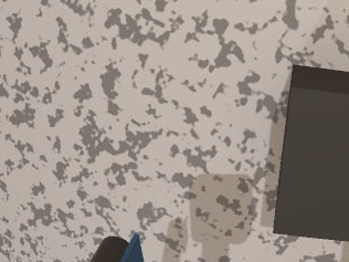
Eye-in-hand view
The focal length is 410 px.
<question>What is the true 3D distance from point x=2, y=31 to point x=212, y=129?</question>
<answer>143 mm</answer>
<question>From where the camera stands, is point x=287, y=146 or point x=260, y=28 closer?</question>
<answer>point x=287, y=146</answer>
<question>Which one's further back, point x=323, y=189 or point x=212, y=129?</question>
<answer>point x=212, y=129</answer>
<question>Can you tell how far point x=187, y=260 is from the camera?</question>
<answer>245 mm</answer>
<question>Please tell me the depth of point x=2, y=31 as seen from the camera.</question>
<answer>236 mm</answer>
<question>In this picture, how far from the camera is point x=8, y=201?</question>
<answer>274 mm</answer>
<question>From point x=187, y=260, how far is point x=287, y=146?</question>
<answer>129 mm</answer>
